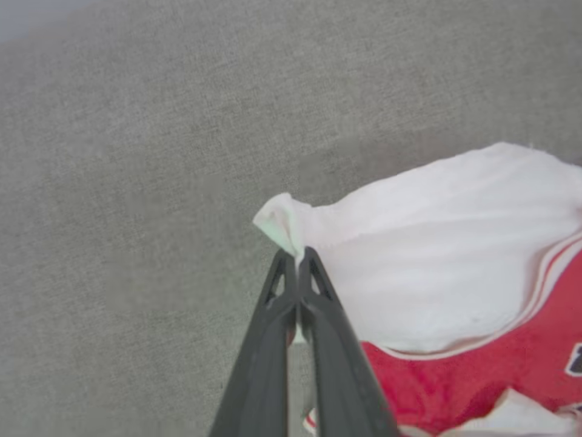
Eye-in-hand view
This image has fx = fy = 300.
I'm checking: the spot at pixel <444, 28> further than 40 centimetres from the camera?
no
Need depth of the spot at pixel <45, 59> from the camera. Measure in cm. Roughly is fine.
about 20 centimetres
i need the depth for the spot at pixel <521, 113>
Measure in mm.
about 188 millimetres
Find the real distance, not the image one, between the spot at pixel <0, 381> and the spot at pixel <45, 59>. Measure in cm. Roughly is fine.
about 23 centimetres
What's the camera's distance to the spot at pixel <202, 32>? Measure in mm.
about 199 millimetres
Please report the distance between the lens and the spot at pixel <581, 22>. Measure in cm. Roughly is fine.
about 19 centimetres
